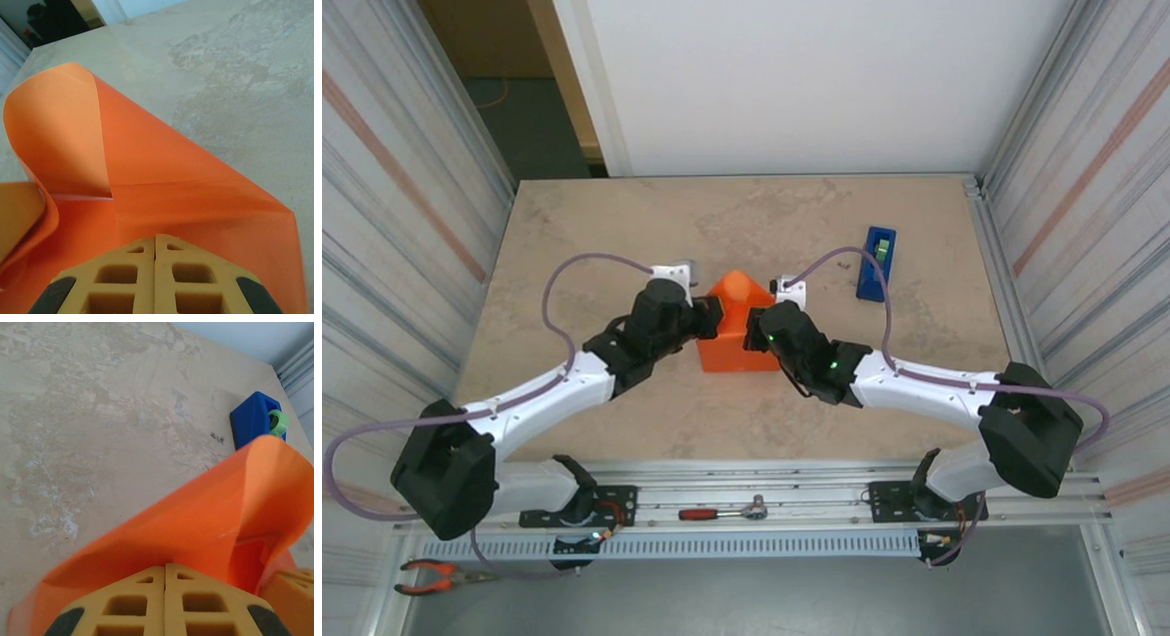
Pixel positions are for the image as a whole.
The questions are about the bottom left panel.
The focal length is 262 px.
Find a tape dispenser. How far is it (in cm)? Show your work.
Location: (252, 419)
Opposite edges: (231, 423), (284, 413)
Apparent span = sqrt((284 - 231)**2 + (423 - 413)**2) = 54 px
Real span ~ 8.8 cm
Depth = focal length * real span / apparent span = 262 * 8.8 / 54 = 42.7 cm
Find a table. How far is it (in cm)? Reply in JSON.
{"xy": [71, 422], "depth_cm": 29.9}
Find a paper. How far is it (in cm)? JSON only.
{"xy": [218, 523], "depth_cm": 9.1}
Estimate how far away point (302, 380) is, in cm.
72.1
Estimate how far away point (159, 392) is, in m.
0.406
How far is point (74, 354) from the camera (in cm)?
34.8
